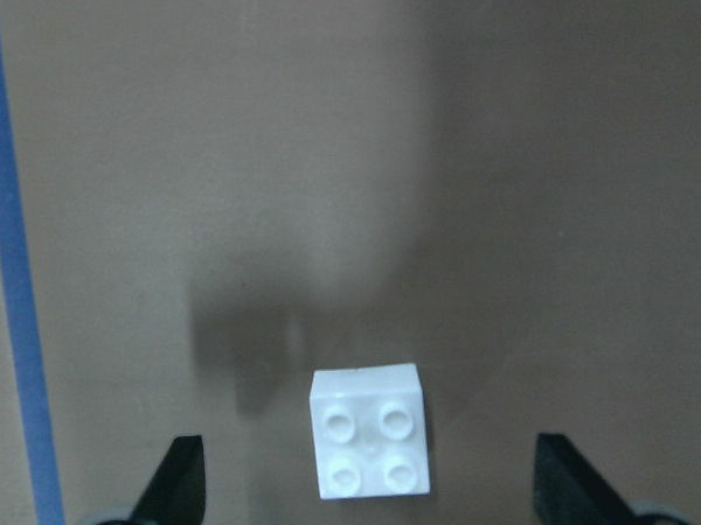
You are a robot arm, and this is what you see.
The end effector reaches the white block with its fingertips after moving 0.1 cm left, 1.0 cm up and 0.0 cm back.
